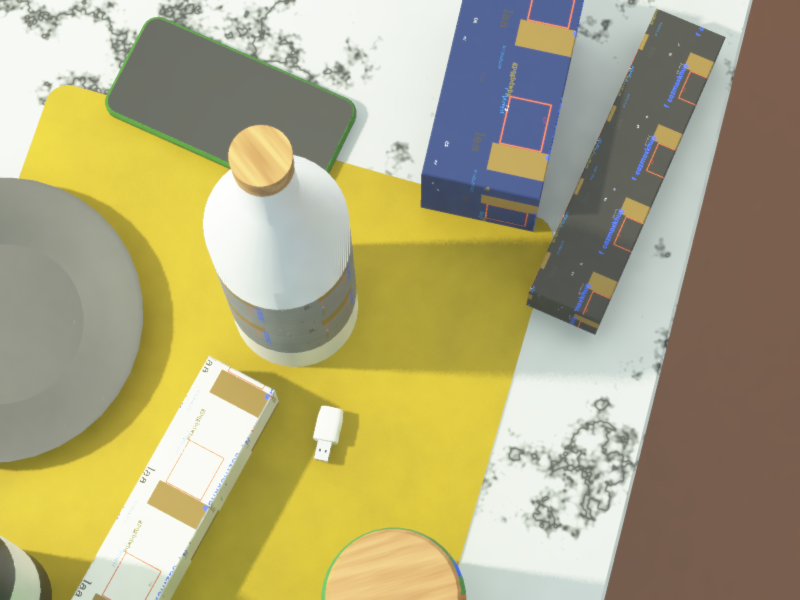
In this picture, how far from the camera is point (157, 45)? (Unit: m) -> 1.27
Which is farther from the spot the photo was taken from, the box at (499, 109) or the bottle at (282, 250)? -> box
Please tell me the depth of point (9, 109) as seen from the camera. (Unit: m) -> 1.27
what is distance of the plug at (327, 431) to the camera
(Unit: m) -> 1.21
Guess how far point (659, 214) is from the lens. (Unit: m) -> 1.25
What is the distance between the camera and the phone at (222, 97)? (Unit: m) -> 1.26
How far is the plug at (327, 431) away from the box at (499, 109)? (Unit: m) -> 0.22
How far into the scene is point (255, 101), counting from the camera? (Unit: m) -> 1.26
